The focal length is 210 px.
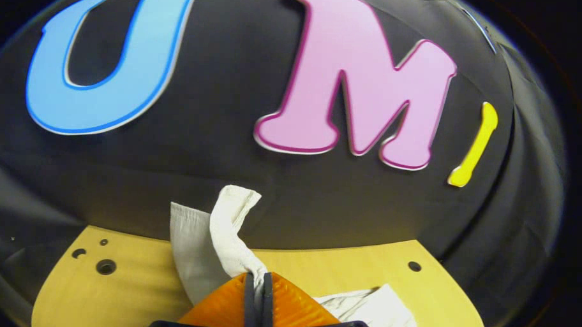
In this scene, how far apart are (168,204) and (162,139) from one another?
0.139 m

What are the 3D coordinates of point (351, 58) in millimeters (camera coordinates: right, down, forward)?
(85, -157, 228)

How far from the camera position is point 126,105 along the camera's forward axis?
17.9 cm

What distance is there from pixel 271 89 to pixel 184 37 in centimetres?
13.0

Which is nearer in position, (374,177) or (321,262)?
(374,177)

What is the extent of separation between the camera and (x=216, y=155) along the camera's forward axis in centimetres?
26.0

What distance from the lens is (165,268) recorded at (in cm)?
31.6

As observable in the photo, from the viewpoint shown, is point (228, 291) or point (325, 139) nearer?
point (228, 291)

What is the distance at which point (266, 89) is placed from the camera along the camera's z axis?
22.8cm

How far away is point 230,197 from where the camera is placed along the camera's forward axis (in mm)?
183

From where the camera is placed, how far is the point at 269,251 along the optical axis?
0.445 m

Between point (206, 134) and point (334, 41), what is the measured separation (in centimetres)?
21.4

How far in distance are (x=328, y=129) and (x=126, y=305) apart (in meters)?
0.496

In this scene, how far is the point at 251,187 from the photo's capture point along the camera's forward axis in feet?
0.990

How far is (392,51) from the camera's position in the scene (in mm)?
230

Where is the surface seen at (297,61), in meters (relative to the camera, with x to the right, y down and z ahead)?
(0.013, -0.139, 0.218)

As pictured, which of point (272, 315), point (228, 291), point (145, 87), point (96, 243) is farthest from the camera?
point (96, 243)
